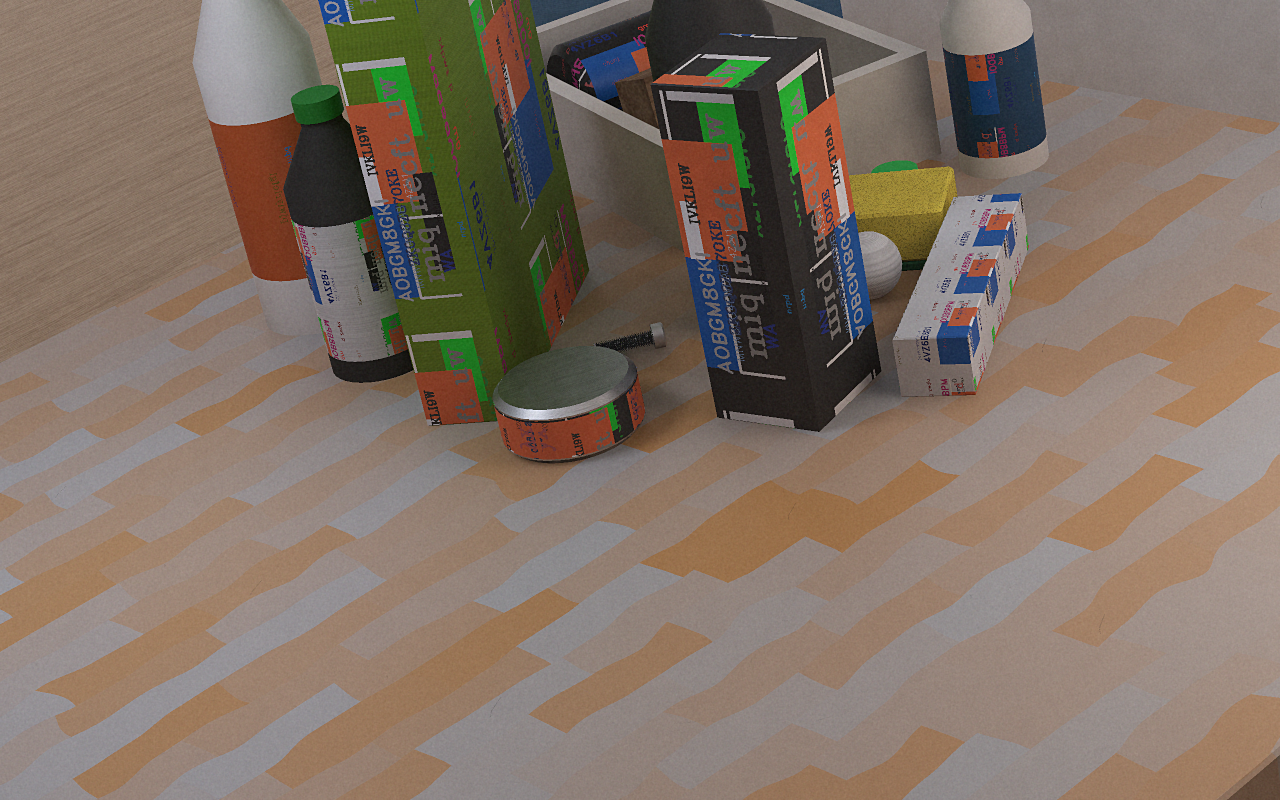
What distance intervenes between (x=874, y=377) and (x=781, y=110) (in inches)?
7.58

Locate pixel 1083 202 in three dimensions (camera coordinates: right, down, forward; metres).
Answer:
(0.283, -0.126, 1.692)

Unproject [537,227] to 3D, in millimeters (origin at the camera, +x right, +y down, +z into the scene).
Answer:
(-63, -107, 1641)

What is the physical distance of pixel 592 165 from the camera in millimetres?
1826

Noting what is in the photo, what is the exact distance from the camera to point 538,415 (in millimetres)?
1500

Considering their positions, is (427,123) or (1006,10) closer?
(427,123)

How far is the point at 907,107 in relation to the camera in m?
1.779

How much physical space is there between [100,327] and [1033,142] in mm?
643

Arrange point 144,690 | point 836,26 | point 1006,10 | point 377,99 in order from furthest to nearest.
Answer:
point 836,26 → point 1006,10 → point 377,99 → point 144,690

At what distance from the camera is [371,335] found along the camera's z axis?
64.64 inches

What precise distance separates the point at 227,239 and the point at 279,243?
8.474 ft

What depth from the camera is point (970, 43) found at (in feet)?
5.606

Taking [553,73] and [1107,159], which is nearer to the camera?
[1107,159]

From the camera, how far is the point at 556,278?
167.2 cm

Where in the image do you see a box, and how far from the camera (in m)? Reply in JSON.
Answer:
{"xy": [961, 296], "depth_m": 1.520}

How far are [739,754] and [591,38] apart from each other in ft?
2.651

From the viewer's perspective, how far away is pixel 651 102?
1810 millimetres

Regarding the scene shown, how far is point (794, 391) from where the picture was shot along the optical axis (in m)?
1.484
